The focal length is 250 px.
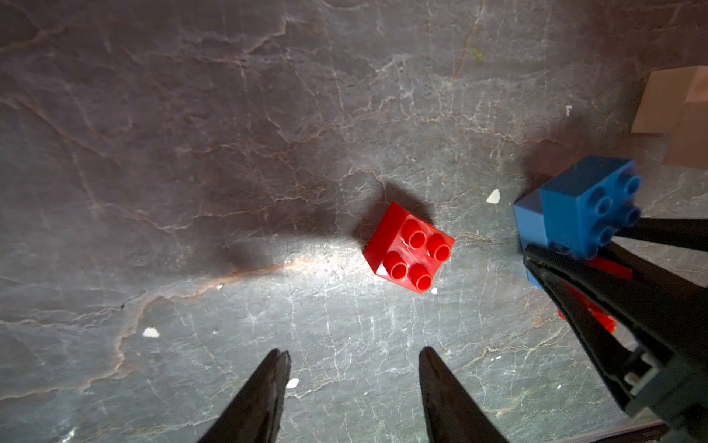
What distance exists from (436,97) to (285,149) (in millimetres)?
74

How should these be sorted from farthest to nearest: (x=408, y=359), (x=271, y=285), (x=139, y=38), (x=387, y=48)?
(x=408, y=359)
(x=271, y=285)
(x=387, y=48)
(x=139, y=38)

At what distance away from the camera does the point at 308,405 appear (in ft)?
0.520

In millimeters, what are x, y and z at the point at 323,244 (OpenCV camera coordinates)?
(-14, 11, 126)

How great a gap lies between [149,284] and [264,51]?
0.345 feet

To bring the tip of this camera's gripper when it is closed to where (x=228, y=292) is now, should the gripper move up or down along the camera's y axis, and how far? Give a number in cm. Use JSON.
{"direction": "up", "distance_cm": 1.8}

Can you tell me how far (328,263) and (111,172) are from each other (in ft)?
0.311

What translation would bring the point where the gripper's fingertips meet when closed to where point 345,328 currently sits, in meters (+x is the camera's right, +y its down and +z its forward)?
(-0.004, 0.009, 0.051)

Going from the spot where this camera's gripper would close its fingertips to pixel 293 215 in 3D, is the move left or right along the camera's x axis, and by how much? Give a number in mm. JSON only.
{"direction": "left", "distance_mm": 28}

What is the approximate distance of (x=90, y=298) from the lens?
106mm

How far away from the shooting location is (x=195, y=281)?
115 mm

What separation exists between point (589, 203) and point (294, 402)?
0.622 ft

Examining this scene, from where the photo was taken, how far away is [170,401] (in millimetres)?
132

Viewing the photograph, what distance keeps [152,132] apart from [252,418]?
9.8 centimetres

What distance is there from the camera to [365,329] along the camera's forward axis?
0.151 m

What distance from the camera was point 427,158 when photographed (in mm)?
126

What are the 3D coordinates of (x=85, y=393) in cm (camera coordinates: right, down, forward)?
(-12.8, 7.8, 11.9)

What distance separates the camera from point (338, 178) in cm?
11.8

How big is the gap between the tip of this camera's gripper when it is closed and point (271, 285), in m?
0.055

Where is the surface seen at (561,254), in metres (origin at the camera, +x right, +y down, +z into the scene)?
(0.113, 0.017, 0.134)

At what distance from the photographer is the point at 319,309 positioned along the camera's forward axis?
138 mm

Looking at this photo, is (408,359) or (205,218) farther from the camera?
(408,359)

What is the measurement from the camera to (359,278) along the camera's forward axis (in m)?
0.138

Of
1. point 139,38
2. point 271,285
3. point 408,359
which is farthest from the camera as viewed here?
point 408,359

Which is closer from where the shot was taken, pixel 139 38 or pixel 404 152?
pixel 139 38

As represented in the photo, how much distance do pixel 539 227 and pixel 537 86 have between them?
0.231ft
